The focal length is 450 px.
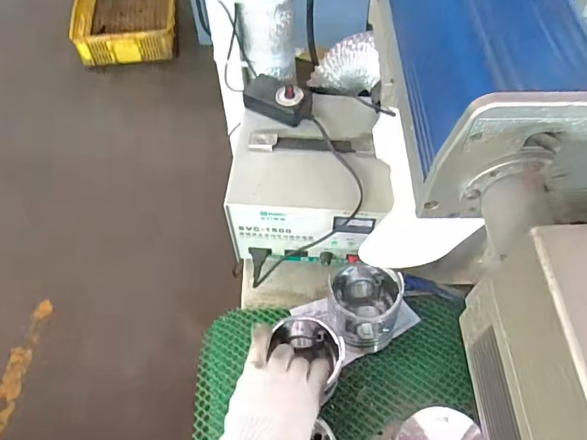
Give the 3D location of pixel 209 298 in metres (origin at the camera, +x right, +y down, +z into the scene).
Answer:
(-0.245, 0.227, 1.306)

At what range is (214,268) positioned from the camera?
1.304 metres

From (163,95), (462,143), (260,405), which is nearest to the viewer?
(462,143)

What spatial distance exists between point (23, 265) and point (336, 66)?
1535 millimetres

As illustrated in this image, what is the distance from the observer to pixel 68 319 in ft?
4.385

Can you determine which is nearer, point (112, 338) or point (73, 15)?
point (112, 338)

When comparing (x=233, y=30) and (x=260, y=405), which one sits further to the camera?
(x=233, y=30)

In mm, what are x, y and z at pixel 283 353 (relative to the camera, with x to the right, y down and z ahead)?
(-11, 138, 464)

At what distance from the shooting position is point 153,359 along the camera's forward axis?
50.88 inches

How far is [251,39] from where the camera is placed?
62.8cm

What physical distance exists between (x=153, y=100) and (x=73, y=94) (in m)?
0.346

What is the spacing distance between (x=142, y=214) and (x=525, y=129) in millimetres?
1207

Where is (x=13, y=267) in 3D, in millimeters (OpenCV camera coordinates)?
(-1025, 175, 1644)

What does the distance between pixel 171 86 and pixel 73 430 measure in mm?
1521

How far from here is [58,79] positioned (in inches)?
73.86

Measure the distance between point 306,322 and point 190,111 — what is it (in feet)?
6.240

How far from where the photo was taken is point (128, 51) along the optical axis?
1891mm

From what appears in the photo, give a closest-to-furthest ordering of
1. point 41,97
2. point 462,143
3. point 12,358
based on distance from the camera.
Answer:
point 462,143, point 12,358, point 41,97

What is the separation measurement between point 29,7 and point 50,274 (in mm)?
1034

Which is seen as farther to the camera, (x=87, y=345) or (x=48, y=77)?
(x=48, y=77)

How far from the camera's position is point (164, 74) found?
210.8 centimetres

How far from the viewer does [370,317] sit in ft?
1.775

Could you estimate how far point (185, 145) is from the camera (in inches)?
89.52
